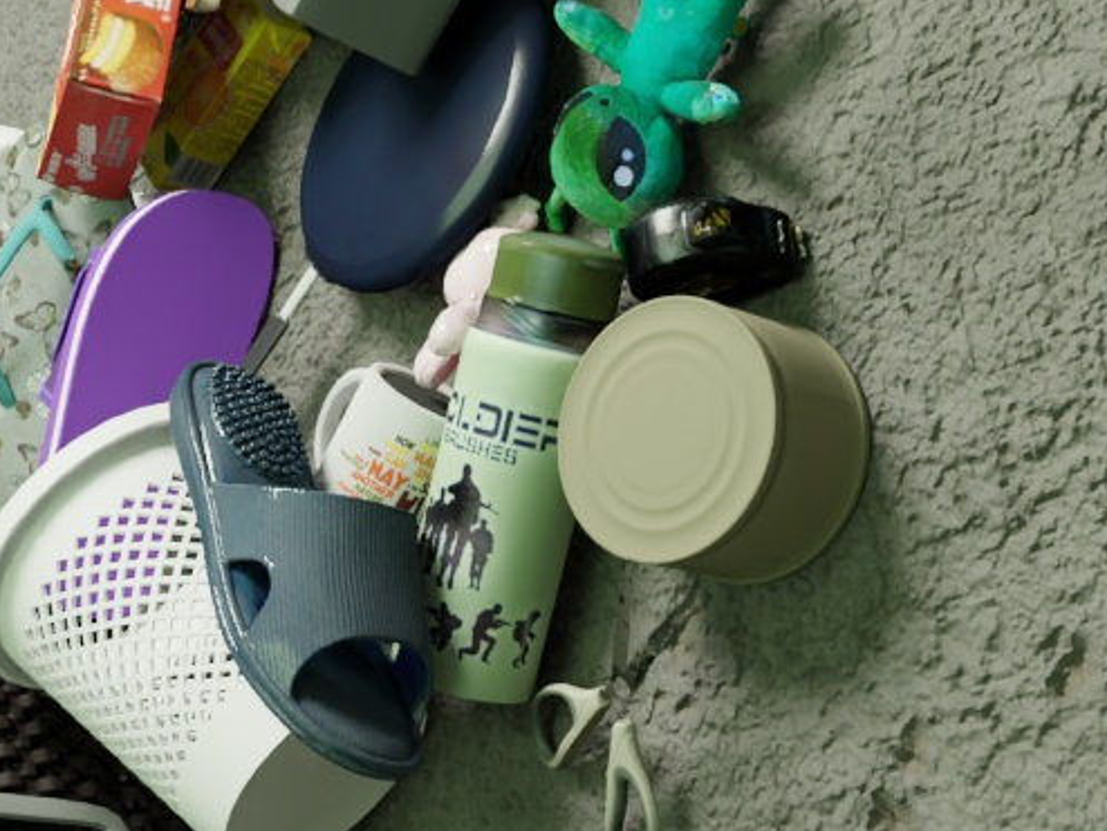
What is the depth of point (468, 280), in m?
1.058
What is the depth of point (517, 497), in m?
0.988
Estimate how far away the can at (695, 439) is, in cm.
95.7
